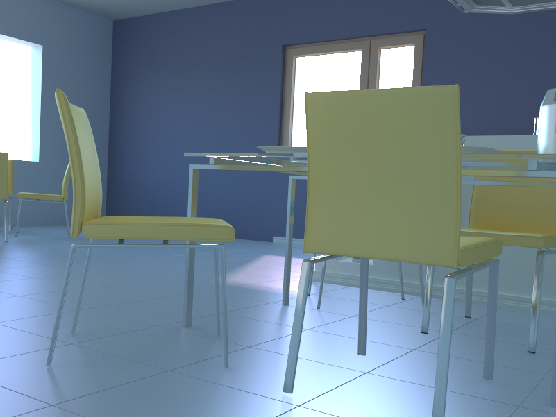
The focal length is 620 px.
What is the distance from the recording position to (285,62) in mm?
6248

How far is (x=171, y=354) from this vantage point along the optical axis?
171 cm

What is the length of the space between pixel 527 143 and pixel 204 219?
171 centimetres

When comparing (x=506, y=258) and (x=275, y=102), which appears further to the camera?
(x=275, y=102)

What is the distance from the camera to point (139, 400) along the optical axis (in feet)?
4.36

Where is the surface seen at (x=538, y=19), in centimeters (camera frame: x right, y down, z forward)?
(203, -147, 490)

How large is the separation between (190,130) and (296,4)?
1776mm

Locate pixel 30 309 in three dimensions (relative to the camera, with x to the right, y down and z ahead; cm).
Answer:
(-91, 37, 224)

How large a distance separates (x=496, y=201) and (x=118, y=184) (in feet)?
18.9

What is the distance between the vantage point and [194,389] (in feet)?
4.66

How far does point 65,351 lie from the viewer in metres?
1.69

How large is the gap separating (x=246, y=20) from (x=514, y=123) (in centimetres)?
294

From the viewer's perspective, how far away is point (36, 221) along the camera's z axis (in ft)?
22.2

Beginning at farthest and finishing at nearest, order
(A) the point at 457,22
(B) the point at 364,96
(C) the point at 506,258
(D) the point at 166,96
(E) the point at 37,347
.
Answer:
1. (D) the point at 166,96
2. (A) the point at 457,22
3. (C) the point at 506,258
4. (E) the point at 37,347
5. (B) the point at 364,96

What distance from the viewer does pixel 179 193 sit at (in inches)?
273

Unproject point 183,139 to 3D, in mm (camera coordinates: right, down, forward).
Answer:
(-1057, -775, 6897)

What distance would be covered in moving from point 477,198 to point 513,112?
282 cm

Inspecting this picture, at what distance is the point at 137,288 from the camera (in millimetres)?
2854

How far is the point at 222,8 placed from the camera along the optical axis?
21.7 ft

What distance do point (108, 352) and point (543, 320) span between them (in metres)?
1.82

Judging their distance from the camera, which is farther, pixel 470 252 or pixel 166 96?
pixel 166 96

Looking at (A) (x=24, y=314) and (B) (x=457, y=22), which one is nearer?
(A) (x=24, y=314)

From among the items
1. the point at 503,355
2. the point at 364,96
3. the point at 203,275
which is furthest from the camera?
the point at 203,275
